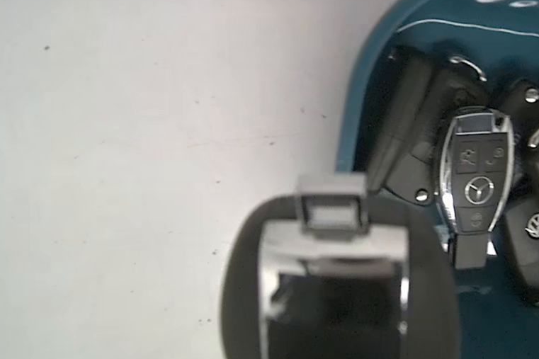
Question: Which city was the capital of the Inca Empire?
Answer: Cusco was the capital of the Inca Empire.

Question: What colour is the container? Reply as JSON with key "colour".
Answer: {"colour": "teal"}

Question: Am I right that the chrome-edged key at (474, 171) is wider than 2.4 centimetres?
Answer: yes

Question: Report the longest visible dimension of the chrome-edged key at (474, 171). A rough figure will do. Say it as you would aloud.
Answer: seven centimetres

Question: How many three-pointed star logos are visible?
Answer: Just one

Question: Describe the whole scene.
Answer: A teal container holding several dark car keys sits at the right on a pale, speckled surface. One key with silver edges and a three-pointed star lies on top. A large, blurry dark object with a shiny frame fills the lower foreground.

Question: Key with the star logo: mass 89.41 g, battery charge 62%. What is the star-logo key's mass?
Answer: 89.41 g

